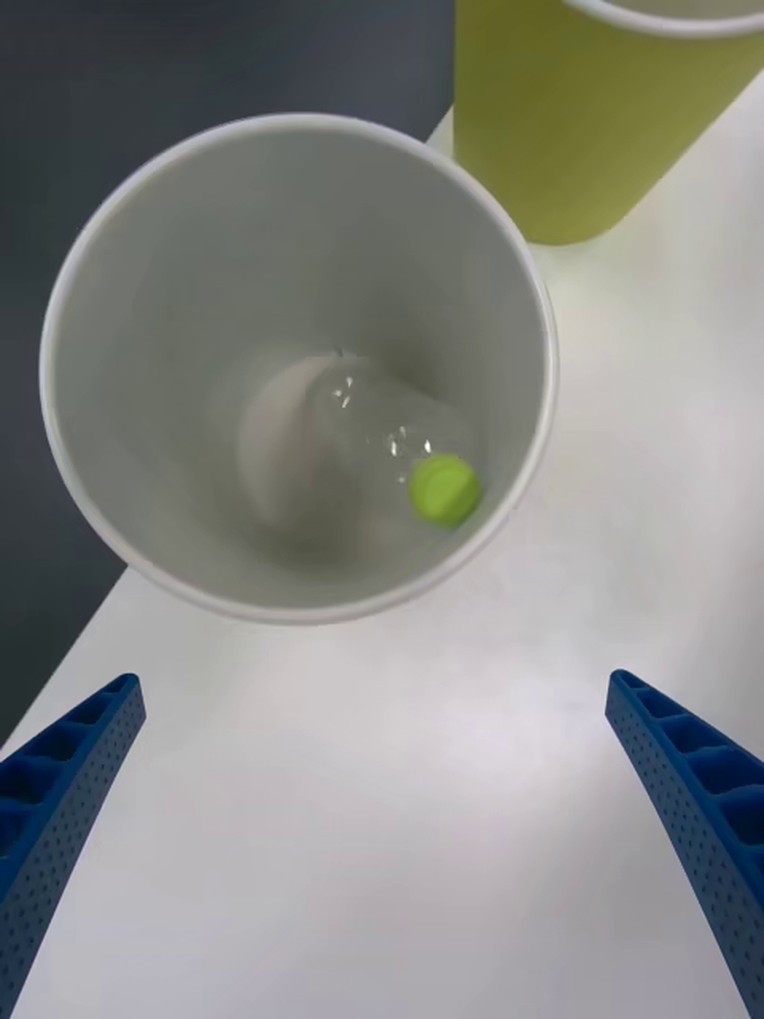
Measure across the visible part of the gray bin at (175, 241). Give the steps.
Actual size: about 20.4 cm
Edges: (40, 369), (556, 369)
Apparent size = 556 - 40 = 516 px
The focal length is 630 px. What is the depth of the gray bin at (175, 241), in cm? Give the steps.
Depth = focal length * actual size / apparent size = 630 * 20.4 / 516 = 24.9 cm
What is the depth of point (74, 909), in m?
0.452
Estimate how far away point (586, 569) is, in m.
0.469
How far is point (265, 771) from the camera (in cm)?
45.8
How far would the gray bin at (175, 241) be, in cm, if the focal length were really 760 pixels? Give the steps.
Depth = focal length * actual size / apparent size = 760 * 20.4 / 516 = 30.0 cm
